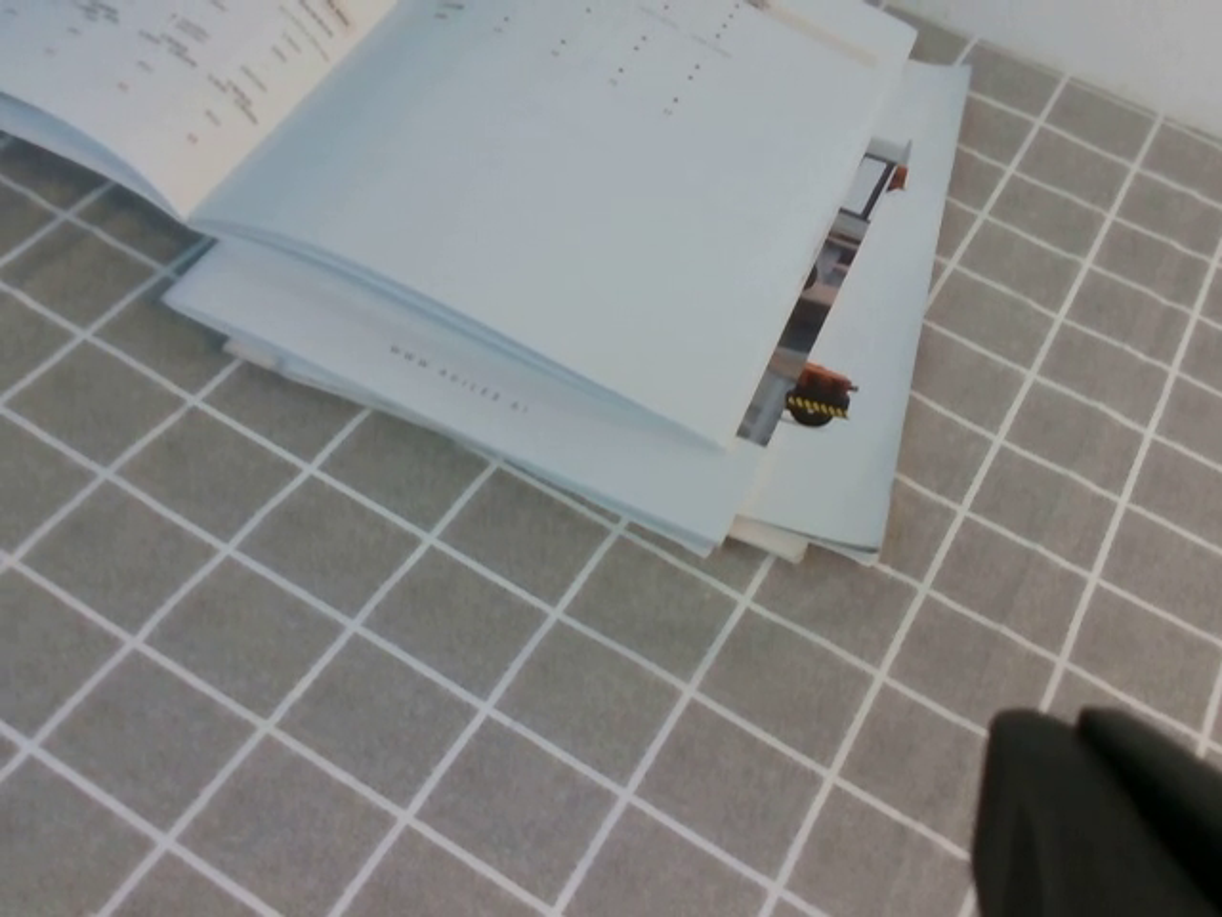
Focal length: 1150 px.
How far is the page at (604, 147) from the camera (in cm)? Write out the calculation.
Physical size ≈ 19.4 cm
Opposite edges: (368, 48), (819, 238)
Size in pixels = √((819 - 368)² + (238 - 48)²) = 489 px
Depth = focal length · physical size / size in pixels = 1150 · 19.4 / 489 = 45.6 cm
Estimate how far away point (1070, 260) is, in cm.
49.1
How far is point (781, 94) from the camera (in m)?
0.49
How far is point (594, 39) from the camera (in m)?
0.48
